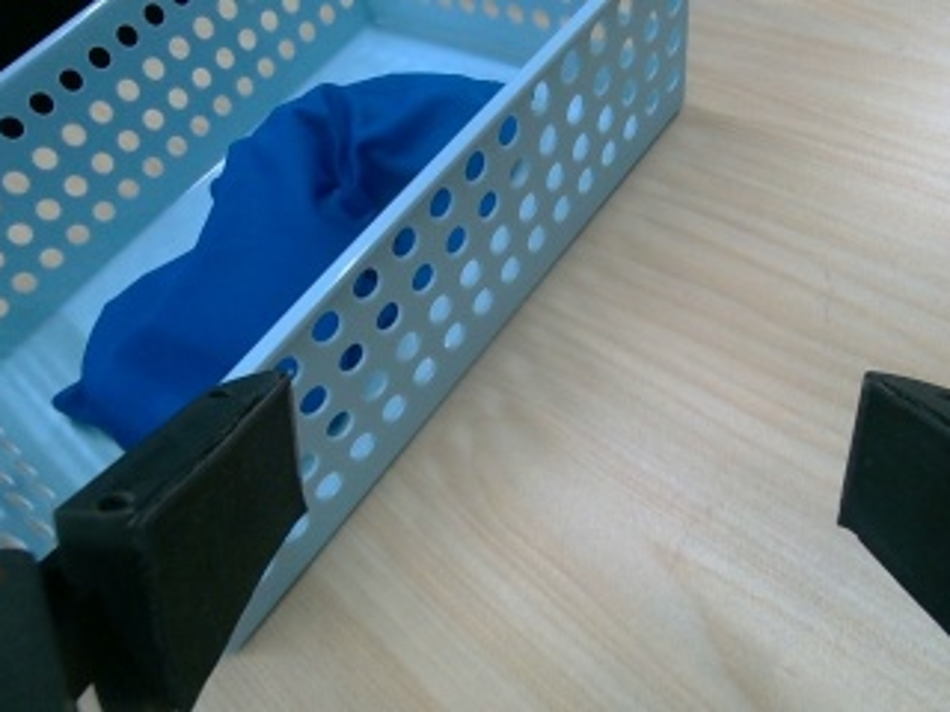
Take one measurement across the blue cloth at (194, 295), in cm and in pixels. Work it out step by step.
Actual span ≈ 19.6 cm
Edge pixels: (75, 420), (406, 76)
Span in the image = √((406 - 75)² + (420 - 76)²) = 477 px
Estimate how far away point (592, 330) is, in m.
0.224
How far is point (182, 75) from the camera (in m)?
0.293
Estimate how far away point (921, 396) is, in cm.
8.1
